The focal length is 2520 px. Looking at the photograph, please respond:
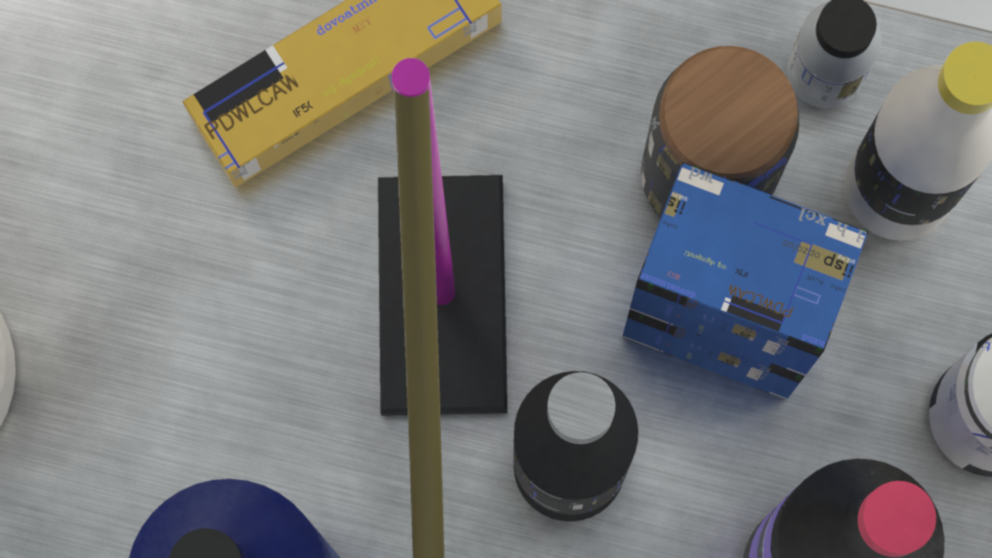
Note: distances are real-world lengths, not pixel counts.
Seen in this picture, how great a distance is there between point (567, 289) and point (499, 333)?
1.89 inches

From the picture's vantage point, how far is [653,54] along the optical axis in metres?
1.390

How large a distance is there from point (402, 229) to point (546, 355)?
408 millimetres

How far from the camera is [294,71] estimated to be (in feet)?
4.442

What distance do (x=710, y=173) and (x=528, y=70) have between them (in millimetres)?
211

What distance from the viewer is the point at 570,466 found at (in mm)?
1181

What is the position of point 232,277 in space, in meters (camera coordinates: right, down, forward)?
(-0.143, -0.001, 1.368)

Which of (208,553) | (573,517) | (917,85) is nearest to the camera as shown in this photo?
(208,553)

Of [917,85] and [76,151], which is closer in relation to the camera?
[917,85]

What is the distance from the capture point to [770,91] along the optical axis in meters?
1.243

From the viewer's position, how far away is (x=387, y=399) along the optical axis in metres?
1.340

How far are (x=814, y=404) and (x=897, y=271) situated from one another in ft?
0.282

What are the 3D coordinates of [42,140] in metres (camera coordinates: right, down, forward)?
(-0.249, -0.076, 1.383)

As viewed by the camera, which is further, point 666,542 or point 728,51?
point 666,542

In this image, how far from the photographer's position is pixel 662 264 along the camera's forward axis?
119.9 cm

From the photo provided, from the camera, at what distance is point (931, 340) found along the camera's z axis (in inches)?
53.52

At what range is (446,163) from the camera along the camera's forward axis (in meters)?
1.379
